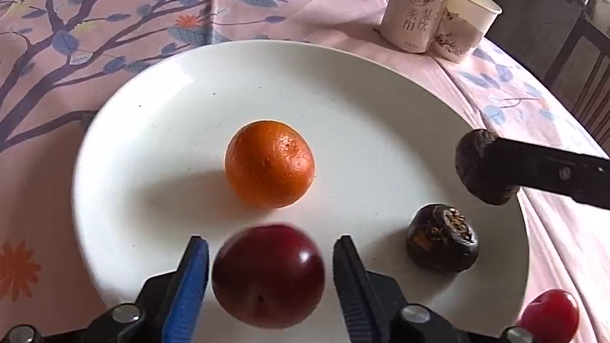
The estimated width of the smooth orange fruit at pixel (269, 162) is 44 millimeters.
